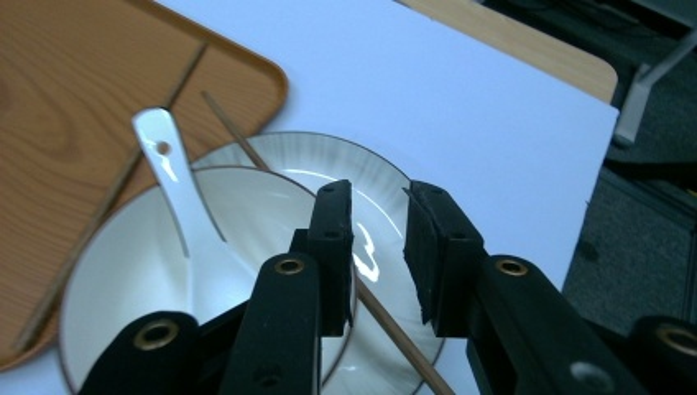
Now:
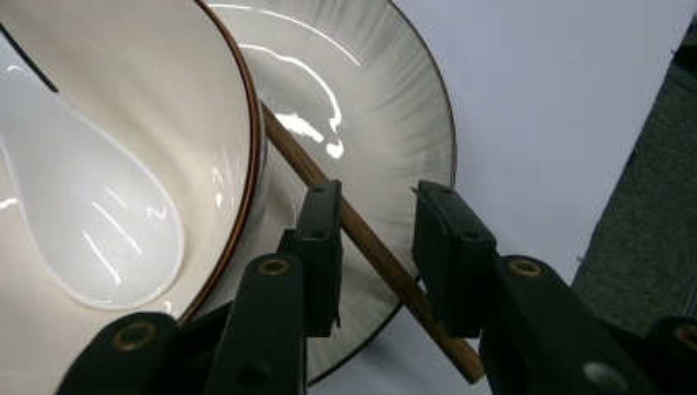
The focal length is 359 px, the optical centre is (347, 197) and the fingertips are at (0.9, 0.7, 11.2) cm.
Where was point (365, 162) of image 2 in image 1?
[393, 279]
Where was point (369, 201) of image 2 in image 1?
[396, 306]
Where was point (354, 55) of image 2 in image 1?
[381, 206]
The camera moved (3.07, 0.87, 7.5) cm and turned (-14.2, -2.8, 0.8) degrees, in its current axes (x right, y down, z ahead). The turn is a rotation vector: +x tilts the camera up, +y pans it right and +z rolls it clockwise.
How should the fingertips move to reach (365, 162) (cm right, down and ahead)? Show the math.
Match in image 1: (393, 279)
Lens distortion: small
With the camera's turn undone = (393, 279) rotated by (14.2, 2.8, -0.8) degrees = (410, 188)
Disparity in x = 410 − 365 = 45 px
Pixels from centre = 410 − 347 = 63 px
Depth = (focal length × move right − pixels from centre × move ahead) ÷ disparity = (359 × 3.07 − 63 × 7.5) ÷ 45 = (1102.13 − 472.5) ÷ 45 = 629.63 ÷ 45 = 14.0 cm
Right of the camera = (x − centre x) × depth ÷ focal length = (365 − 347) × 14.0 ÷ 359 = 0.7 cm
Down from the camera = (y − centre y) × depth ÷ focal length = (162 − 197) × 14.0 ÷ 359 = -1.4 cm
Offset = (right, down, depth) − fingertips = (0.7, -1.4, 14.0) − (0.9, 0.7, 11.2) = (-0.2, -2.1, 2.8) cm
Would the fingertips close on that exact spot? no
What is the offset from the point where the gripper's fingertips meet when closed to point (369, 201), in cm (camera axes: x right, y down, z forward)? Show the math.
Match in image 1: (396, 306)
Lens distortion: small
With the camera's turn undone = (396, 306) rotated by (14.2, 2.8, -0.8) degrees = (412, 214)
Disparity in x = 412 − 369 = 43 px
Pixels from centre = 412 − 347 = 65 px
Depth = (focal length × move right − pixels from centre × move ahead) ÷ disparity = (359 × 3.07 − 65 × 7.5) ÷ 43 = (1102.13 − 487.5) ÷ 43 = 614.63 ÷ 43 = 14.3 cm
Right of the camera = (x − centre x) × depth ÷ focal length = (369 − 347) × 14.3 ÷ 359 = 0.9 cm
Down from the camera = (y − centre y) × depth ÷ focal length = (201 − 197) × 14.3 ÷ 359 = 0.2 cm
Offset = (right, down, depth) − fingertips = (0.9, 0.2, 14.3) − (0.9, 0.7, 11.2) = (0.0, -0.5, 3.1) cm
Would the fingertips close on that exact spot? no
